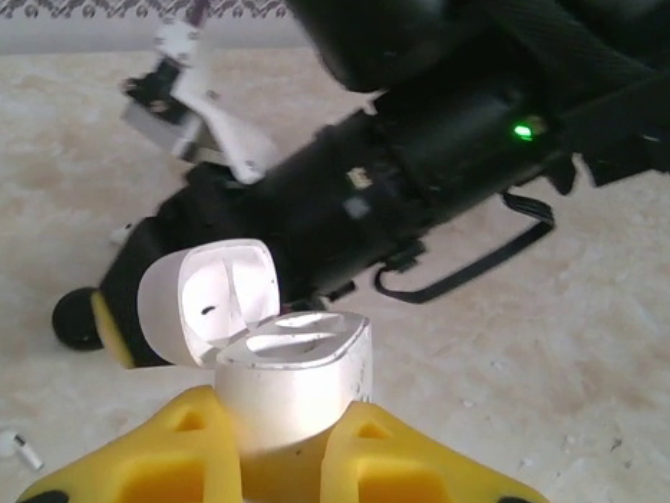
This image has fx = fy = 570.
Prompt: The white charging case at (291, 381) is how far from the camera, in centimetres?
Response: About 8.1 cm from the camera.

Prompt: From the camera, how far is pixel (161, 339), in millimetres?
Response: Depth: 88 mm.

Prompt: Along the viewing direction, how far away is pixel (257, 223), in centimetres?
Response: Approximately 21.4 cm.

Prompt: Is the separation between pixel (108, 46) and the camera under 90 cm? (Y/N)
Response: Y

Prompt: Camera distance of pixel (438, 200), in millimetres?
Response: Roughly 204 mm from the viewpoint.

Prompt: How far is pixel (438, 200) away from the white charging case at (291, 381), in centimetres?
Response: Just about 13.5 cm.

